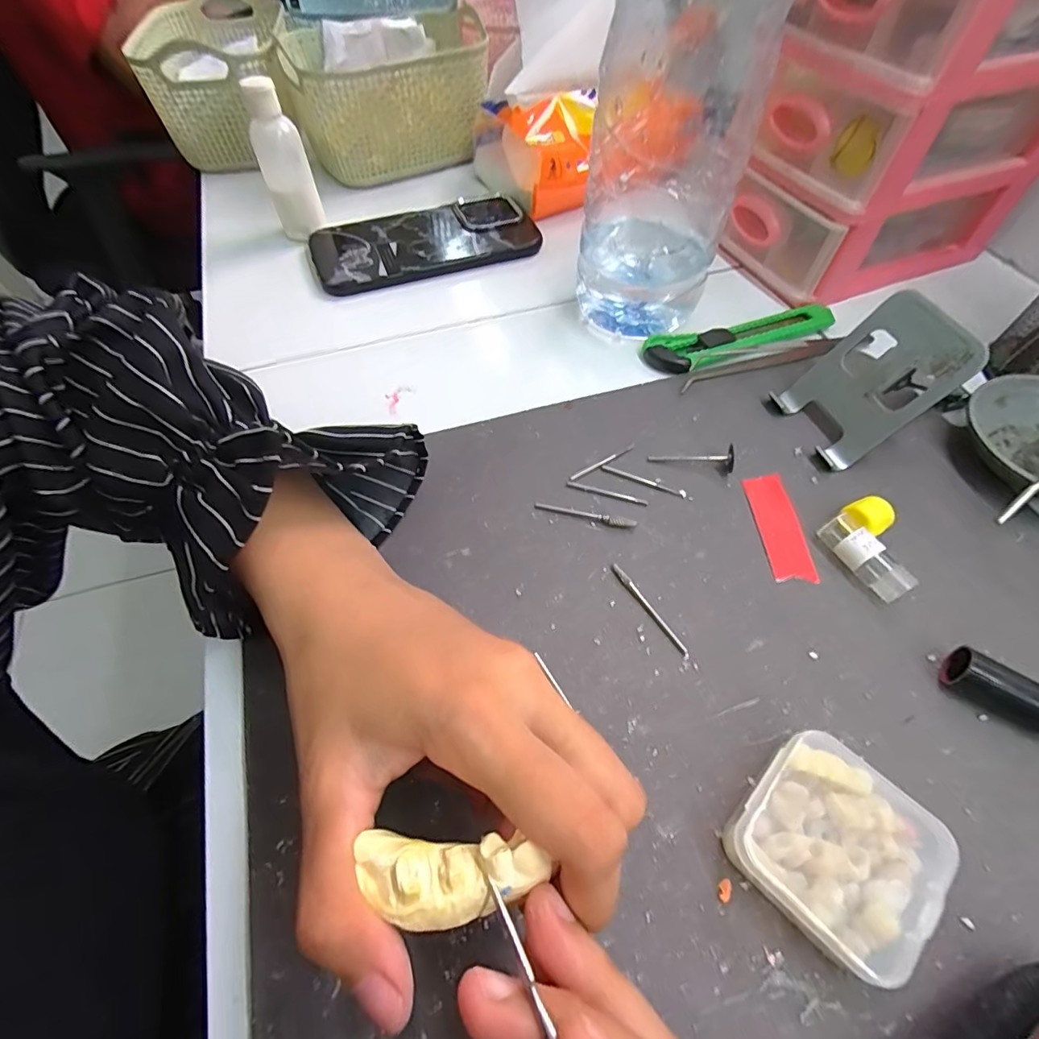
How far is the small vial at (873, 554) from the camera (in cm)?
23.2
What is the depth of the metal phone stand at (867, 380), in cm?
26.1
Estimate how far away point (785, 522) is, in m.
0.25
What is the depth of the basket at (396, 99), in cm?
45.1
